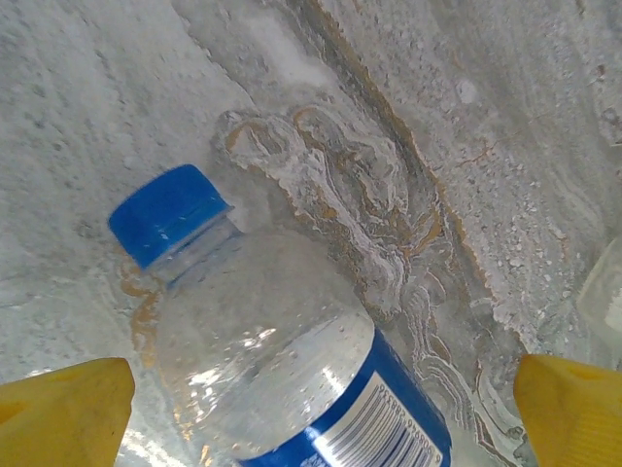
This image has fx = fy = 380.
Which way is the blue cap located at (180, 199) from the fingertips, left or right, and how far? 38 mm left
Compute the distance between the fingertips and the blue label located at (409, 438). 35 mm
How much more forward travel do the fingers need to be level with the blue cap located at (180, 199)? 26 mm
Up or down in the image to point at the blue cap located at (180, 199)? Up
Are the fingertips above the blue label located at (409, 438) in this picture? Yes
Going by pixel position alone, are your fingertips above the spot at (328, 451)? Yes
